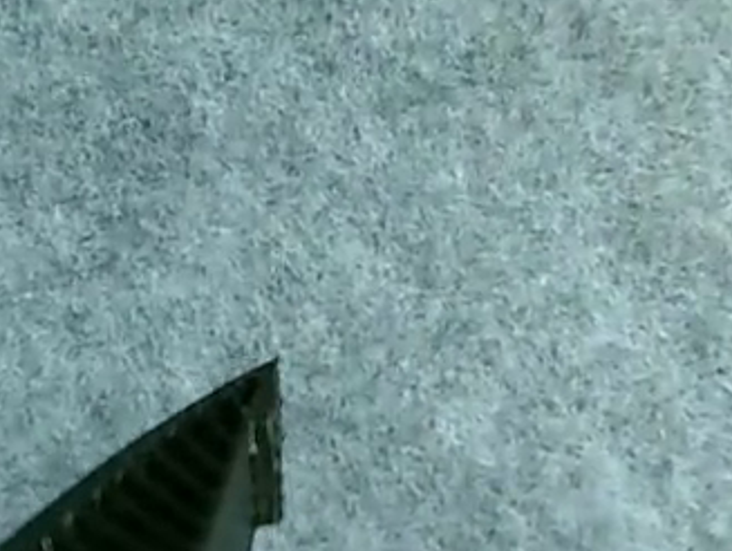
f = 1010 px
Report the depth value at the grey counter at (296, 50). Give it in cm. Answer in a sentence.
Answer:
The grey counter at (296, 50) has a depth from the camera of 15.2 centimetres.
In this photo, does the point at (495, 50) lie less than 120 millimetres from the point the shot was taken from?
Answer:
No.
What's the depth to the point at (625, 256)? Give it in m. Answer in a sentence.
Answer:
The point at (625, 256) lies at roughly 0.157 metres from the camera.
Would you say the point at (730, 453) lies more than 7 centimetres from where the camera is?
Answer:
Yes.
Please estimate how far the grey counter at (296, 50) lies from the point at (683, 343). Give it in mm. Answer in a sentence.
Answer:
Going straight from the grey counter at (296, 50) to the point at (683, 343) covers 74 millimetres.
